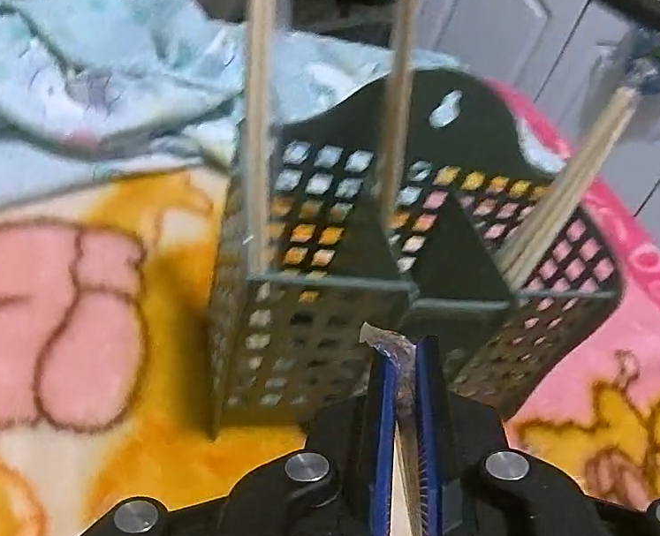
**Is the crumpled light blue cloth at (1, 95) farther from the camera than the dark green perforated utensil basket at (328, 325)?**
yep

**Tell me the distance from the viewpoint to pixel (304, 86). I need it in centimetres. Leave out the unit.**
44.2

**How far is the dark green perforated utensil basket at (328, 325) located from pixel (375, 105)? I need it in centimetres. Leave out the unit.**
9.3

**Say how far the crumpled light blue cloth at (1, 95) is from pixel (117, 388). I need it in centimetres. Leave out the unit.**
22.0

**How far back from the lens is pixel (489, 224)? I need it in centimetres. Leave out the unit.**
28.1

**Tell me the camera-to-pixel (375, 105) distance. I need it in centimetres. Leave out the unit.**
22.0

